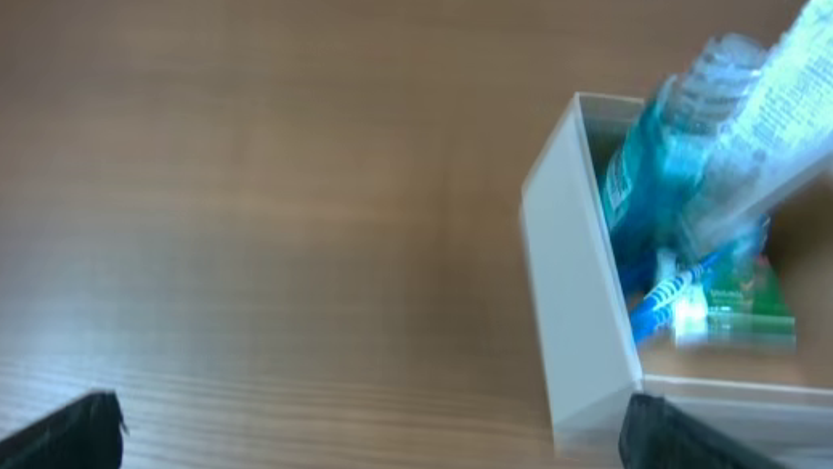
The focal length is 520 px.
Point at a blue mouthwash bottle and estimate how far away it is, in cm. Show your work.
Pixel: (650, 183)
Edges: (628, 132), (704, 168)
Size in the image = sqrt((704 - 628)**2 + (168 - 132)**2) = 84 px
True size ~ 4.4 cm
Depth = focal length * true size / size in the image = 520 * 4.4 / 84 = 27.2 cm
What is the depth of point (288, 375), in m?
0.319
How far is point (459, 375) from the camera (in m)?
0.329
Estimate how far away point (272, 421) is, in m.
0.304
